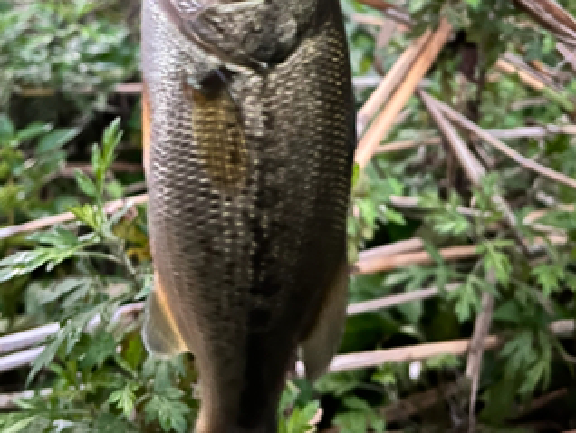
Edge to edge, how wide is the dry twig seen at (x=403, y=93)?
~0.8 cm
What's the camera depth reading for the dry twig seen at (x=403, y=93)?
~47.1 cm
